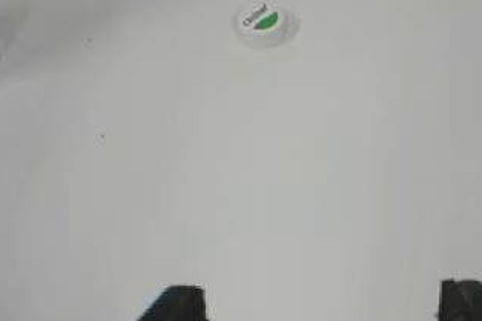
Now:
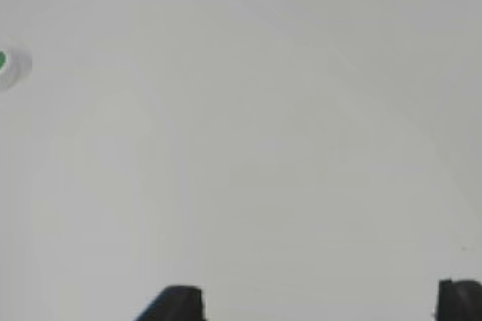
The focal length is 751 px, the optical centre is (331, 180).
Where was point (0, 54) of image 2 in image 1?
[274, 14]
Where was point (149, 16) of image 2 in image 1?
[415, 11]
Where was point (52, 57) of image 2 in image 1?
[317, 28]
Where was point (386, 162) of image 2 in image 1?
out of view
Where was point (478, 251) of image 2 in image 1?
out of view
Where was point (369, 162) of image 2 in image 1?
out of view
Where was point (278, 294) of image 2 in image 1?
hidden
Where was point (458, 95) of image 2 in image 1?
out of view
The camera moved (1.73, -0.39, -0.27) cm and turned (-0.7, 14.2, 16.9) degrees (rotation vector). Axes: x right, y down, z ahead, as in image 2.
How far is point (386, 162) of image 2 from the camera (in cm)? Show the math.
In image 1: out of view, so can't triangulate
Depth by eye ≈ 43.4 cm
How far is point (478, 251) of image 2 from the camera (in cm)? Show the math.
In image 1: out of view, so can't triangulate
Depth by eye ≈ 40.2 cm
